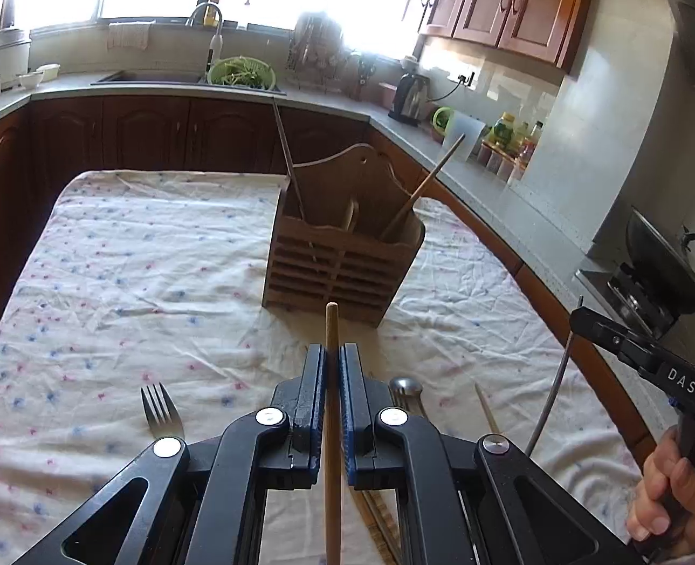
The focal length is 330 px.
| estimated depth of the spot at pixel (266, 114) | 44 inches |
| front-most of the spot at pixel (309, 138), the spot at pixel (503, 311) | The spot at pixel (503, 311) |
| Euclidean the spot at pixel (309, 138)–the spot at pixel (468, 125) | 25 inches |
| the spot at pixel (52, 178) or the spot at pixel (353, 536) in front | The spot at pixel (353, 536) |
| spatial distance the spot at pixel (266, 114) to the spot at pixel (353, 536) | 50 inches |
| depth reading for the spot at pixel (163, 406) | 9 inches |
